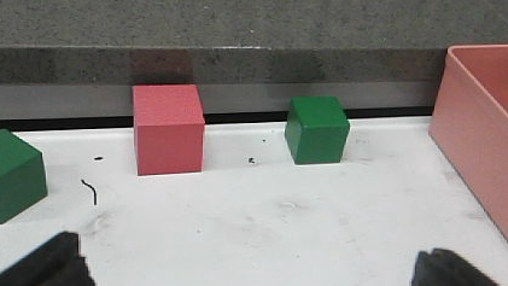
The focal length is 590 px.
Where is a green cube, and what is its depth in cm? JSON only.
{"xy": [0, 168], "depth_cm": 46.7}
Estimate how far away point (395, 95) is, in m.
0.65
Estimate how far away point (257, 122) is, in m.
0.64
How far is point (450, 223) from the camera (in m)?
0.56
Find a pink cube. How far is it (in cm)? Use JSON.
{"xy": [169, 122], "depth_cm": 51.9}
